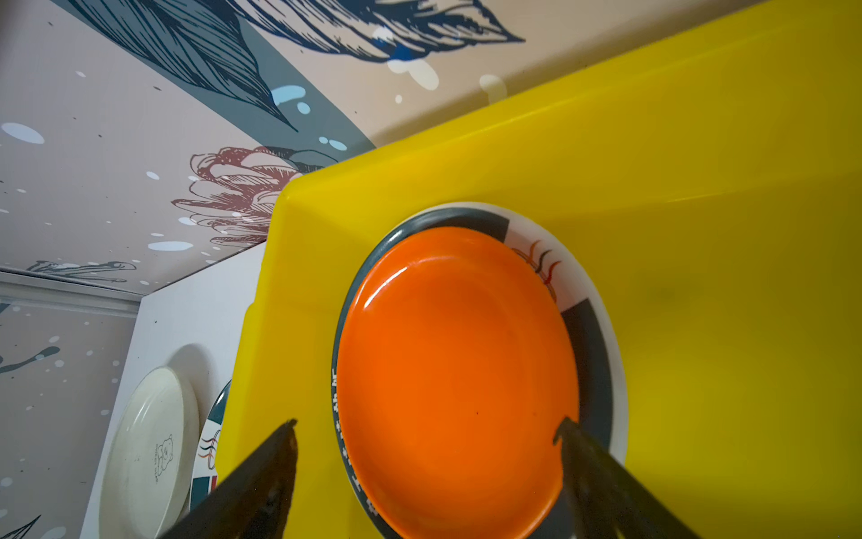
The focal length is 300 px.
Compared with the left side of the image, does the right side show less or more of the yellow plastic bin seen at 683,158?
more
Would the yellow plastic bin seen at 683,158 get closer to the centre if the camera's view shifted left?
no
